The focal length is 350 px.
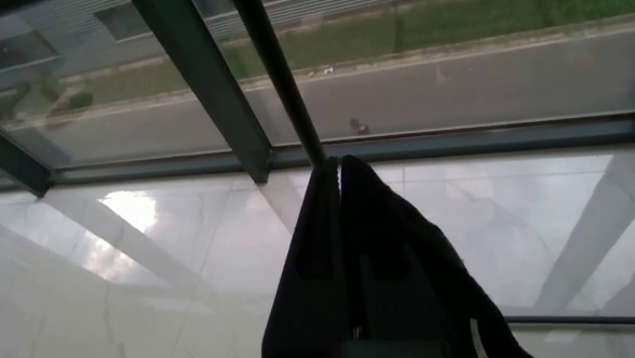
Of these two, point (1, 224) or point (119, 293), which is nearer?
point (119, 293)

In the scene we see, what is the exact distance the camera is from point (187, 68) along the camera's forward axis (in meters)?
1.107

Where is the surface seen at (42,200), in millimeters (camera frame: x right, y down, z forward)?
(-1593, 125, 1990)

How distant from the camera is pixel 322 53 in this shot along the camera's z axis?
4.090 feet

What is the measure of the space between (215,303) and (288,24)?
3.405 ft

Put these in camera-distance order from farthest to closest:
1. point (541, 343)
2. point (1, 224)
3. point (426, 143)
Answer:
point (1, 224)
point (426, 143)
point (541, 343)

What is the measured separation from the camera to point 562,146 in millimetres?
1335

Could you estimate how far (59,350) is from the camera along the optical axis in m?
1.383

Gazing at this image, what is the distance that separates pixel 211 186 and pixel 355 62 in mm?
898

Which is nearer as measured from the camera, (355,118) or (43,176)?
(355,118)

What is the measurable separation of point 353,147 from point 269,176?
41.0cm

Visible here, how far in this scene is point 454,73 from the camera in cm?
124.9

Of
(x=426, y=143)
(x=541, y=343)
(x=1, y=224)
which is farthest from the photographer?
(x=1, y=224)

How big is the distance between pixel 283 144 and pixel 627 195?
4.177 feet

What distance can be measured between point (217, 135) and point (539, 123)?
132.3 centimetres

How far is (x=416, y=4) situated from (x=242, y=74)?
659 mm

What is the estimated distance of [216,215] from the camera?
157.6cm

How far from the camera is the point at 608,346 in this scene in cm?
96.3

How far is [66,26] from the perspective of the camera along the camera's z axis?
1.236 meters

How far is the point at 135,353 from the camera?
1.292m

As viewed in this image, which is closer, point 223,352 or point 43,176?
point 223,352

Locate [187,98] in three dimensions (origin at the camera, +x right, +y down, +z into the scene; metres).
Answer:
(-0.542, -0.330, 1.450)

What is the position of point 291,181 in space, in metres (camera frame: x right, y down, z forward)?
(-0.123, 0.011, 1.583)
